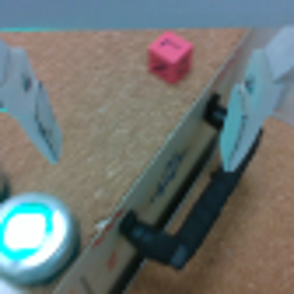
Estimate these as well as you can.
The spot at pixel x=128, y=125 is 0.0 cm above the work surface.
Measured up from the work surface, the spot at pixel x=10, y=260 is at 3.6 cm.
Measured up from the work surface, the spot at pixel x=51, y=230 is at 3.7 cm.
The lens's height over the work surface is 31.0 cm.
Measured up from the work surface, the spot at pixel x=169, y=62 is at 3.3 cm.
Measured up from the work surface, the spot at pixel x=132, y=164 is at 0.0 cm.
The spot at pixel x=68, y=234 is 3.2 cm above the work surface.
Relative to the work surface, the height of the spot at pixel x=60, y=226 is 3.5 cm.
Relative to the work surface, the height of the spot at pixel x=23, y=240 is 3.8 cm.
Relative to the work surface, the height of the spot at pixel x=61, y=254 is 2.9 cm.
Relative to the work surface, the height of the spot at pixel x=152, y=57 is 2.5 cm.
